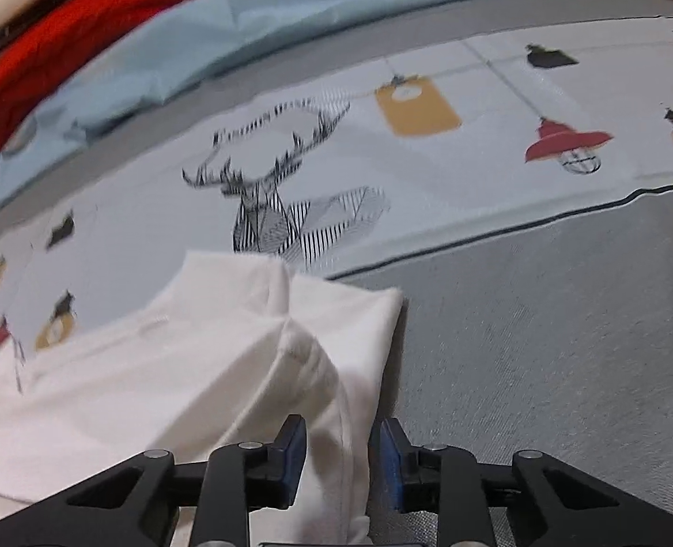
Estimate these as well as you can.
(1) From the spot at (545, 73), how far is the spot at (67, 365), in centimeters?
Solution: approximately 51.0 centimeters
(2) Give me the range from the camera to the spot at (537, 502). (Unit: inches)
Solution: approximately 2.5 inches
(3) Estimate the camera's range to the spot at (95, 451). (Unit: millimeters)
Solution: approximately 209 millimeters
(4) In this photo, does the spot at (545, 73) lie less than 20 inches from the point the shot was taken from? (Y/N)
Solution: Y
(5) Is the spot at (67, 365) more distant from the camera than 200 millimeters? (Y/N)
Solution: Y
